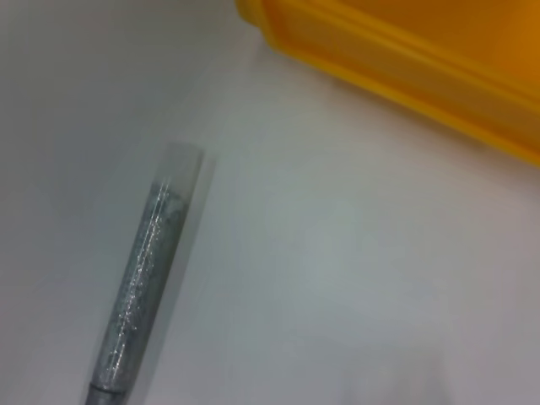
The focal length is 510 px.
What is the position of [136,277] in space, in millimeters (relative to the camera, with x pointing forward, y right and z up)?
(200, -54, -29)

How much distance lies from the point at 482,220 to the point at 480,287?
0.97 inches

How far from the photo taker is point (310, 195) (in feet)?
0.659

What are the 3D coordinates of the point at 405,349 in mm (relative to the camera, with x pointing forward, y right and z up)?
(189, 48, -54)

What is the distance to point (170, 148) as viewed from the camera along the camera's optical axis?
210mm

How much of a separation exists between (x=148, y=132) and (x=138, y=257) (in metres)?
0.052

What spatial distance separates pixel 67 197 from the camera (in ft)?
0.695

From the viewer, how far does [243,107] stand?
0.686 feet

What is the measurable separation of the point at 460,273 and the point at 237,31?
0.430 ft

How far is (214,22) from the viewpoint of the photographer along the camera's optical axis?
8.48 inches

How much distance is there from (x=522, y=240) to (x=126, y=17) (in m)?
0.183

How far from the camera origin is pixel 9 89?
0.222m

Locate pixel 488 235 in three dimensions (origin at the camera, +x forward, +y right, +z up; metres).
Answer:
(0.191, 0.079, -0.012)

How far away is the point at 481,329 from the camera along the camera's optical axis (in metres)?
0.187

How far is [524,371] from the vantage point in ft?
0.603

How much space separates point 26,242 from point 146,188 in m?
0.054

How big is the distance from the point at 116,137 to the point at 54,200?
0.119 ft

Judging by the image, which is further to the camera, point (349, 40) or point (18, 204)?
point (18, 204)

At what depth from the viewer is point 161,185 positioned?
208mm

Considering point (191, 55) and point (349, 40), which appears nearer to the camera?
point (349, 40)
